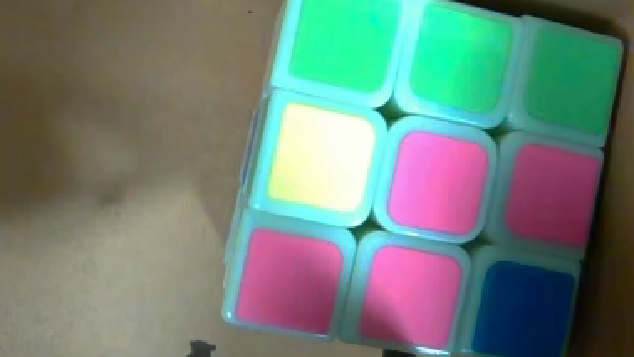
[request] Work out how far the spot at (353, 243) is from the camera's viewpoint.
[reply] approx. 3.3 in
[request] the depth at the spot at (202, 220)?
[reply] approx. 5.4 in
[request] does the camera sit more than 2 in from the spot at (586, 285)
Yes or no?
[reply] yes
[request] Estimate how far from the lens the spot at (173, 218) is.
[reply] approx. 5.4 in
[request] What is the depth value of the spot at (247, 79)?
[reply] approx. 5.4 in
